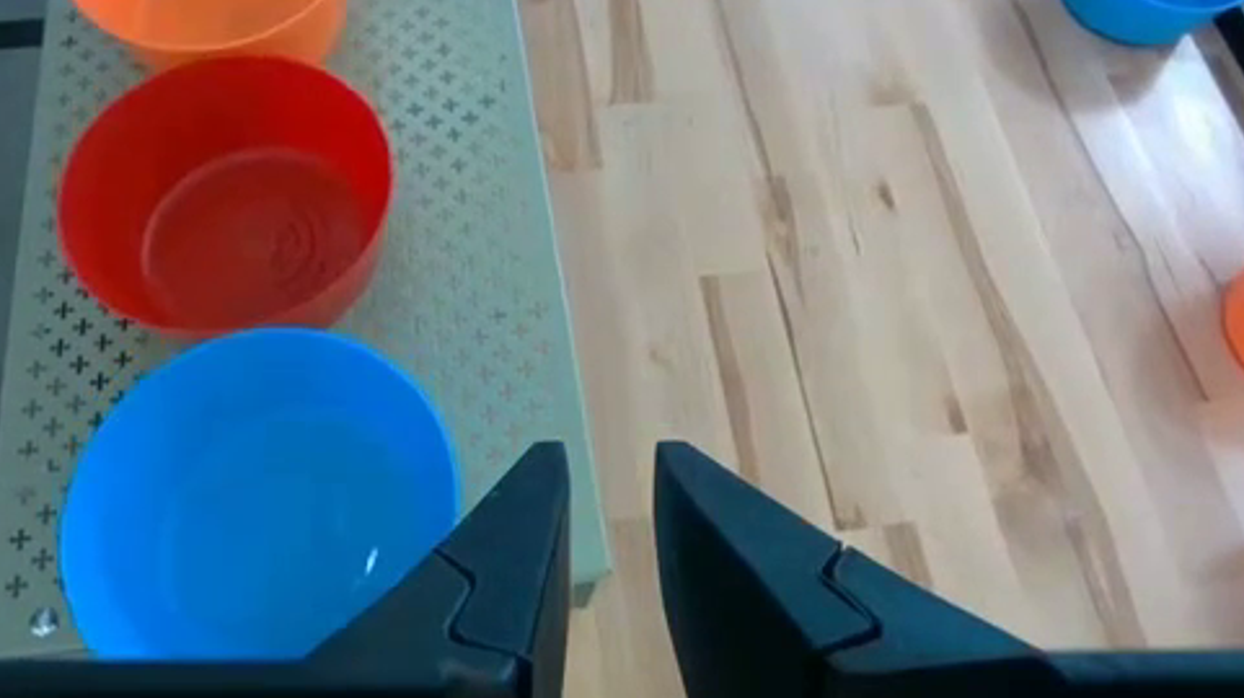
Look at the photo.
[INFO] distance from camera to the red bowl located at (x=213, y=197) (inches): 13.6
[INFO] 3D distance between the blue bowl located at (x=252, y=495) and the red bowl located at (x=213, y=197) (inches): 5.1
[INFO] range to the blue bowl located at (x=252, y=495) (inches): 11.4
